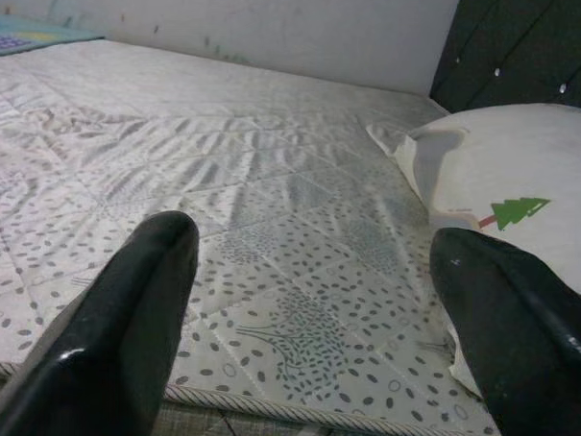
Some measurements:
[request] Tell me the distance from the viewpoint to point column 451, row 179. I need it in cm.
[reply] I'd estimate 50.8 centimetres.
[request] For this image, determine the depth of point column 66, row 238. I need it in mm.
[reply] Looks like 389 millimetres.
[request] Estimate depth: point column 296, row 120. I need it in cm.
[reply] The depth is 91.7 centimetres.
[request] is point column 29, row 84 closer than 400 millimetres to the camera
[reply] no
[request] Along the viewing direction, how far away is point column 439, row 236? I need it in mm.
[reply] The camera is 104 millimetres from point column 439, row 236.
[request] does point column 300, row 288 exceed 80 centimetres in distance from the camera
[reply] no
